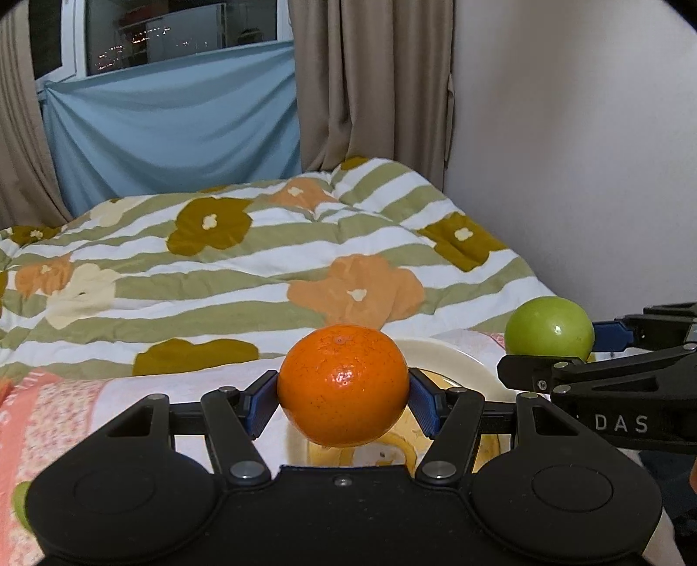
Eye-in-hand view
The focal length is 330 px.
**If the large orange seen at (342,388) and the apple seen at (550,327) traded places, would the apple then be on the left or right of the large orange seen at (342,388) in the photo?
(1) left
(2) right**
(1) left

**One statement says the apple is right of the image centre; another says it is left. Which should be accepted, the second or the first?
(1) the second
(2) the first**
(2) the first

